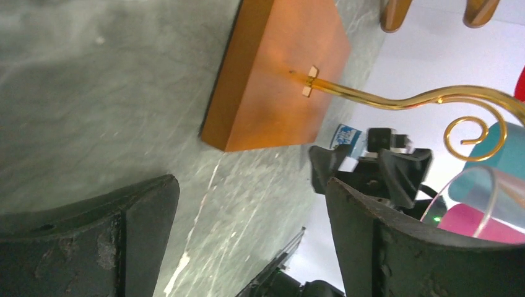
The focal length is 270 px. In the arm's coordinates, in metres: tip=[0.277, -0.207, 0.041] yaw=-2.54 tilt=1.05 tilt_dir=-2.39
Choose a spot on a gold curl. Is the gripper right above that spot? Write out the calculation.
Gold curl: pixel (475, 95)
Going straight down, the gripper lands at: (197, 156)
Offset right in the picture ~ 0.127 m
Offset up in the picture ~ 0.021 m
Picture right, in the arm's axes = (cos(yaw), sin(yaw)) = (cos(-2.54), sin(-2.54)) = (-0.824, -0.566)
Picture up, in the arm's axes = (-sin(yaw), cos(yaw)) = (0.566, -0.824)
Move = offset right * picture right + offset up * picture up = 0.127 * (-0.824, -0.566) + 0.021 * (0.566, -0.824) = (-0.093, -0.089) m
Target = tip + move = (0.277, -0.207) + (-0.093, -0.089) = (0.184, -0.296) m
Distance to move = sqrt((-0.093)**2 + (-0.089)**2) = 0.129 m
Lined up (within 0.02 m)? 0.129 >= 0.02, so no
